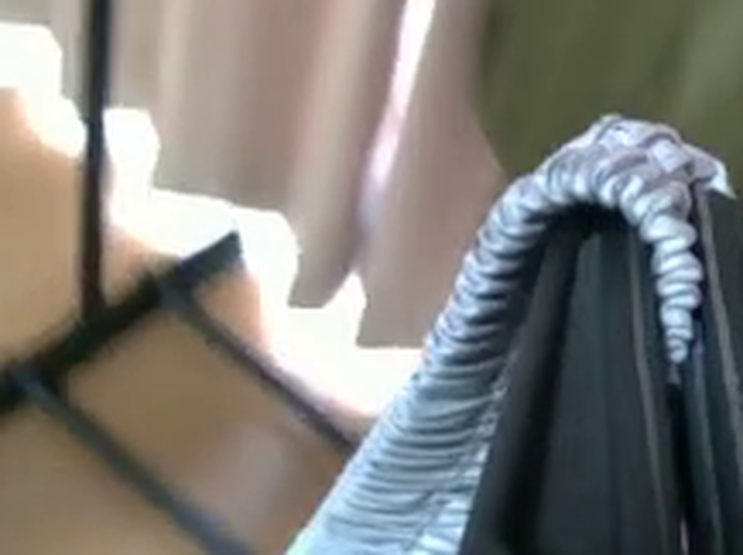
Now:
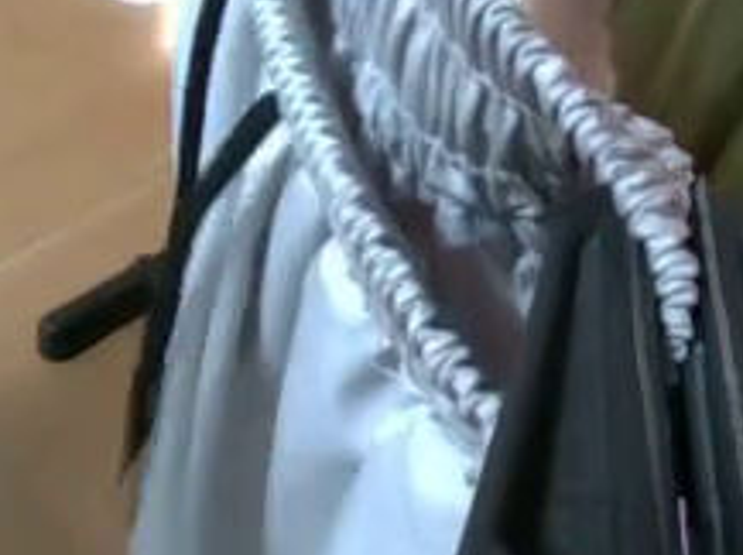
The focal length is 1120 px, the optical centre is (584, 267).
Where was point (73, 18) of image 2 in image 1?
out of view
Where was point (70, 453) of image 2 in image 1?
out of view
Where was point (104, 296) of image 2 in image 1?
out of view
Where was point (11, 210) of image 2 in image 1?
out of view
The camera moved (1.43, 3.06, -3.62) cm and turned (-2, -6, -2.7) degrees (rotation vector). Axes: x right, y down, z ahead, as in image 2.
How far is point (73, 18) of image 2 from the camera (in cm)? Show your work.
Same point in image 1: out of view, so can't triangulate
Depth ≈ 122.8 cm
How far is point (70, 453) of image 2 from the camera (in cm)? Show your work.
Same point in image 1: out of view, so can't triangulate
Depth ≈ 95.4 cm
